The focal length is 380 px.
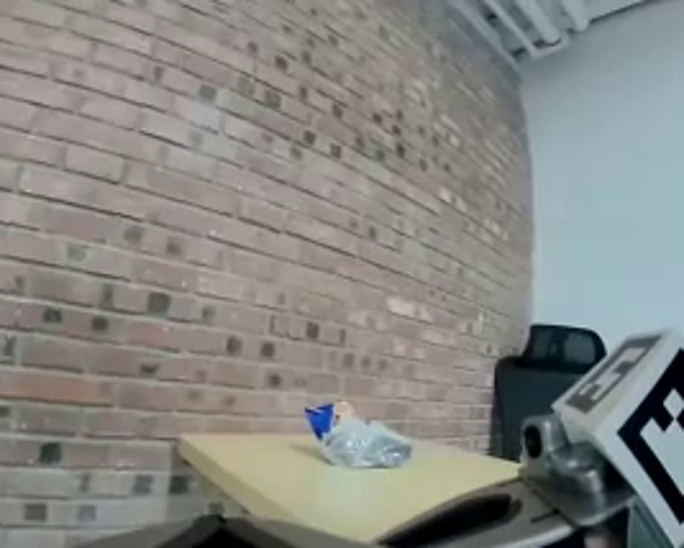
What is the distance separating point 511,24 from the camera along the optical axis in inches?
70.07

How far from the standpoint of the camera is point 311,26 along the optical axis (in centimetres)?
104.1

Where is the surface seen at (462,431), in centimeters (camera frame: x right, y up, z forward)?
(45.8, -55.2, 136.9)

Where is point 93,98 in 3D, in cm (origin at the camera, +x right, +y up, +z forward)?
(-44.1, 35.4, 61.0)

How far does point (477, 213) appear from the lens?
60.60 inches

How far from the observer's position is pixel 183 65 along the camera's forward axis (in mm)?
752

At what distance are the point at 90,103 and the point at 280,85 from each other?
1.536ft

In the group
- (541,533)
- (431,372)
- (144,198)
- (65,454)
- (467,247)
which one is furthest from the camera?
(467,247)

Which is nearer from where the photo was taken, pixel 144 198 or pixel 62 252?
pixel 62 252

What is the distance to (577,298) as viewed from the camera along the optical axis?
5.825ft

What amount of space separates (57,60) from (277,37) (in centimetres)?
56.1

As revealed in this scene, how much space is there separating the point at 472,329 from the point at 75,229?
1.310 m

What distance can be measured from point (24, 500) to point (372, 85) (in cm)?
137.1

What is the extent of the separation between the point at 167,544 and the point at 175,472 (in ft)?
2.317

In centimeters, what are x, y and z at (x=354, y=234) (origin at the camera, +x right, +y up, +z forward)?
(3.5, 10.4, 104.4)

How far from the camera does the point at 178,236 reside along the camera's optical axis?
2.301 feet

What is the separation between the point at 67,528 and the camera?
474mm

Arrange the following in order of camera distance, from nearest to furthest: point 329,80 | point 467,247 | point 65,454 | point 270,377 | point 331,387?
point 65,454 < point 270,377 < point 331,387 < point 329,80 < point 467,247

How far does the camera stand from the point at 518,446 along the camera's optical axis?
4.753 ft

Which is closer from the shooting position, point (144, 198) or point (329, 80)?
point (144, 198)

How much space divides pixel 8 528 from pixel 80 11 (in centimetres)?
102.1

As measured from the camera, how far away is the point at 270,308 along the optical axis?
83.4 centimetres

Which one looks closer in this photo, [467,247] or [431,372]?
[431,372]
